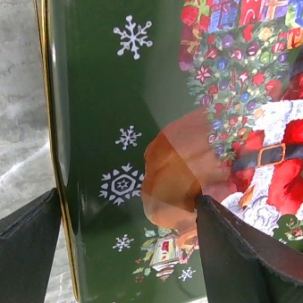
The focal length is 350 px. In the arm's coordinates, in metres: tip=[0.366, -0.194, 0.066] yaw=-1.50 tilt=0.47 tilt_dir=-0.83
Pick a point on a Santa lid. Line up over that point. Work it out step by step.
Santa lid: at (126, 59)
Spot straight below the gripper: (127, 200)
Error right in the image ~ -0.002 m
Error up in the image ~ 0.064 m
Image right, in the arm's axes = (cos(yaw), sin(yaw)) = (cos(-1.50), sin(-1.50)) = (0.071, -0.997)
Image up, in the arm's axes = (-sin(yaw), cos(yaw)) = (0.997, 0.071)
Move = error right * image right + error up * image up = -0.002 * (0.071, -0.997) + 0.064 * (0.997, 0.071) = (0.064, 0.007) m
New position = tip + move = (0.366, -0.194) + (0.064, 0.007) = (0.430, -0.187) m
Distance to move = sqrt(0.064**2 + 0.007**2) = 0.064 m
Lined up before the move (within 0.02 m)? 0.064 >= 0.02, so no
